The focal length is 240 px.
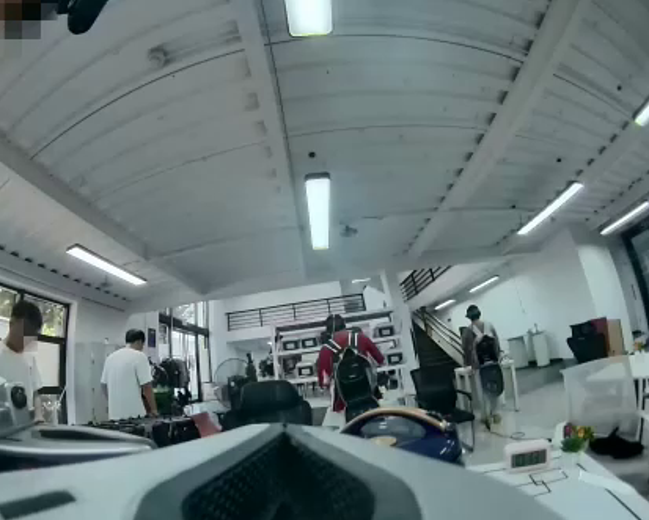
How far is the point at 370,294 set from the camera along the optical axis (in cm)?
516.0

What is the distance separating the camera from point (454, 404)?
7.450 feet

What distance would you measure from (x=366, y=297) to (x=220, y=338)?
3.223 m

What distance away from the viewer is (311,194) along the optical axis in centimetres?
196.1

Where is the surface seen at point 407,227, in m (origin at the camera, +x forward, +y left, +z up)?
(3.440, -1.191, 0.491)

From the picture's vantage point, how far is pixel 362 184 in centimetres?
250.9

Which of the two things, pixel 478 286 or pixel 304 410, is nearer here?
pixel 304 410

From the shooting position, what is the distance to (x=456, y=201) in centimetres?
276.7

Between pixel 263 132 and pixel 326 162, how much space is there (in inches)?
25.21

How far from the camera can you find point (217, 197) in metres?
2.206

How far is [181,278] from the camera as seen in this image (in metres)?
3.242

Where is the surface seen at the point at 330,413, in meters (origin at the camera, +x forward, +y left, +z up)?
(2.399, -0.119, -1.774)

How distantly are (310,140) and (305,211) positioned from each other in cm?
96.2

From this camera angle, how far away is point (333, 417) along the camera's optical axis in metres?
2.361

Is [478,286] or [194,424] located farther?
[478,286]

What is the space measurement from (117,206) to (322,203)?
2.008 m

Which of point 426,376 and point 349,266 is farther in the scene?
point 349,266
